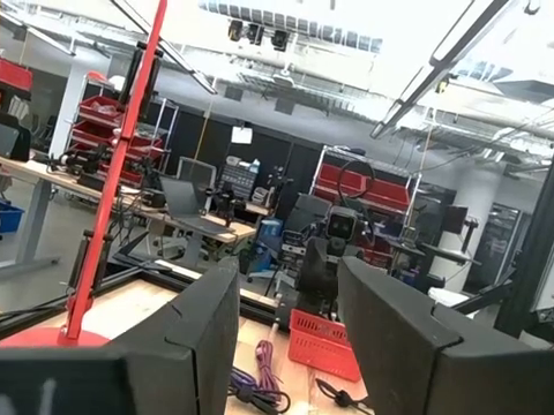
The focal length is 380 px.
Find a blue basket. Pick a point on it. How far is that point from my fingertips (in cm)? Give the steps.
Where the fingertips would meet: pixel (292, 276), depth ≈ 11.0 cm
Blue basket: pixel (9, 213), depth ≈ 313.9 cm
Forward = object depth − fingertip depth = 313.9 − 11.0 = 302.9 cm
Right of the fingertips ≈ -211.0 cm
Down from the fingertips ≈ 0.4 cm
Straight-line distance = √(forward² + right² + down²) = √(302.9² + (-211.0)² + 0.4²) = 369.1 cm
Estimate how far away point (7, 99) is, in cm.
261.8
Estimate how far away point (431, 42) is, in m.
3.680
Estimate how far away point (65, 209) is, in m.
4.502
